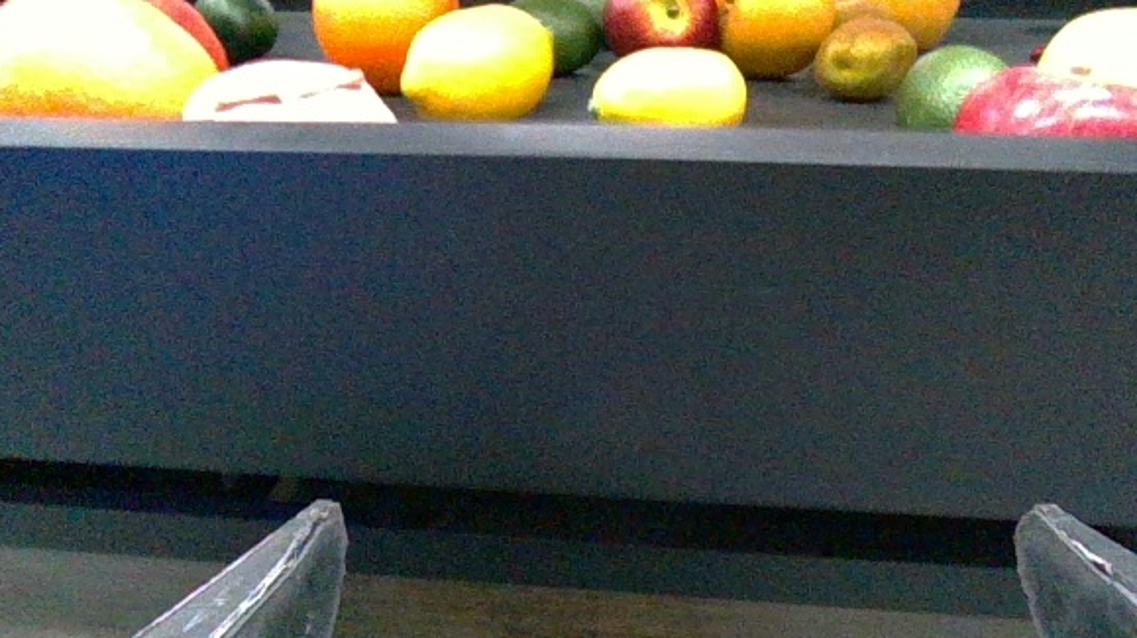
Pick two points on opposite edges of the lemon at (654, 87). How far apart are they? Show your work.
Actual span ≈ 8.5 cm
Edge pixels: (594, 87), (747, 87)
Span in the image = 747 − 594 = 153 px
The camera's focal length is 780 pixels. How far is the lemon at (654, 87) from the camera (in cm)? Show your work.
Distance from the camera = focal length × actual span / span in the image = 780 × 8.5 / 153 = 43.3 cm
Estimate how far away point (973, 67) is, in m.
0.39
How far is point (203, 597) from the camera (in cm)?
7.8
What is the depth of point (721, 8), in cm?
53.4
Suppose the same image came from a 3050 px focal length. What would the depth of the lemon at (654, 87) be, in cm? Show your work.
Distance from the camera = focal length × actual span / span in the image = 3050 × 8.5 / 153 = 169.4 cm
